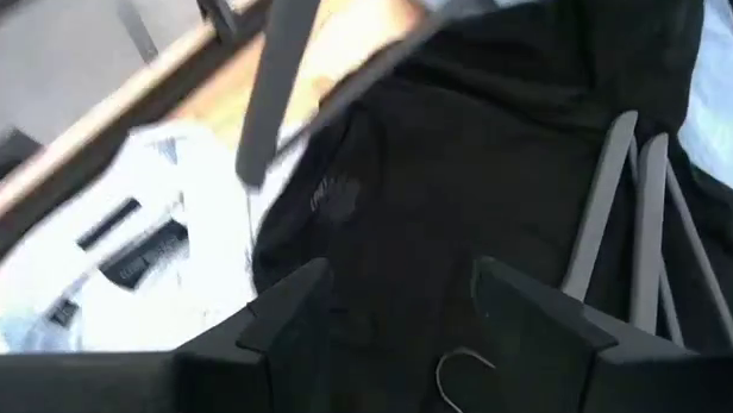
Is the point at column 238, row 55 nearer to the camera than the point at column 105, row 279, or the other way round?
the point at column 105, row 279
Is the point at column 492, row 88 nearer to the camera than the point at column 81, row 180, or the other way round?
the point at column 81, row 180
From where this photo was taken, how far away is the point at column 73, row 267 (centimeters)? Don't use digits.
twenty-seven centimetres
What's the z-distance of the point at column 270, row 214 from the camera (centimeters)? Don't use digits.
thirty-one centimetres
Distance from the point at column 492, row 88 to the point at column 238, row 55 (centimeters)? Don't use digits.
twenty-four centimetres
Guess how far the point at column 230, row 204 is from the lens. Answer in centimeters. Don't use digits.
thirty centimetres
